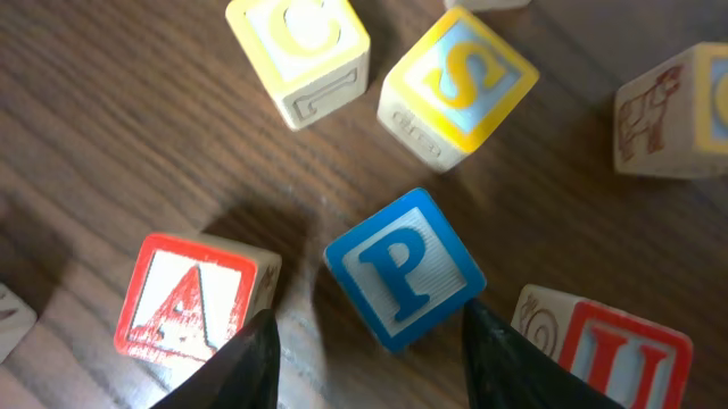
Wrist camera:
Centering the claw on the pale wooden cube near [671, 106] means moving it 86 millimetres right and 53 millimetres up.
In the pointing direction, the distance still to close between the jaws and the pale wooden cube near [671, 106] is 32 millimetres.
